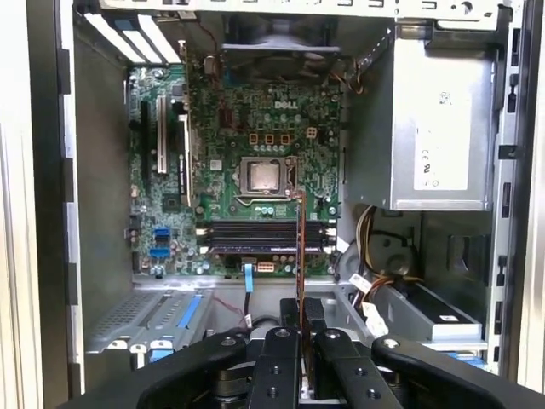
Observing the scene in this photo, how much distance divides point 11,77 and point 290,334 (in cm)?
45.8

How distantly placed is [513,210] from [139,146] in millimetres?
371

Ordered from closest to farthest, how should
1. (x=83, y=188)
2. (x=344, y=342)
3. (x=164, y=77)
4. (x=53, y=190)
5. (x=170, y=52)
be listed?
(x=344, y=342)
(x=53, y=190)
(x=83, y=188)
(x=170, y=52)
(x=164, y=77)

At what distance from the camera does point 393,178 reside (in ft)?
0.849

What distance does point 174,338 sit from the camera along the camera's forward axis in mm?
280

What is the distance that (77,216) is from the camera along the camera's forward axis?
9.67 inches

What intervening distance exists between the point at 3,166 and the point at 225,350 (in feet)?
1.425

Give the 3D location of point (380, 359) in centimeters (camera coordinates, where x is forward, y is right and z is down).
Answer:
(10.7, 3.4, 4.8)

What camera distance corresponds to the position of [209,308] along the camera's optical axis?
0.379 meters

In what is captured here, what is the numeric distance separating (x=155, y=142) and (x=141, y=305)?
0.594 ft

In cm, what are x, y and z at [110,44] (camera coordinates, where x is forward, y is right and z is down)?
(32.8, -16.0, -16.1)

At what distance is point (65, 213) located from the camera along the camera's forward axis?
24.2 centimetres

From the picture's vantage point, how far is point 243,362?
4.32 inches

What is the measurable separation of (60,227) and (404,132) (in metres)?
0.265

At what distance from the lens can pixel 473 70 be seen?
0.831ft

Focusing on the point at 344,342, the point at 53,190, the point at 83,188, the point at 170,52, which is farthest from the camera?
the point at 170,52

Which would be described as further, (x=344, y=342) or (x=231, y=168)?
(x=231, y=168)

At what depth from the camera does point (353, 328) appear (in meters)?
0.324

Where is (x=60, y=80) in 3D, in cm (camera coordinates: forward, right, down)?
(23.4, -15.0, -9.0)

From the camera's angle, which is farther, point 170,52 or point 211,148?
point 211,148

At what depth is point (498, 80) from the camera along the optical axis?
0.815ft

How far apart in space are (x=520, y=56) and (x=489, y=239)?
137 millimetres

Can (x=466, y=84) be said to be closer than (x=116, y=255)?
Yes
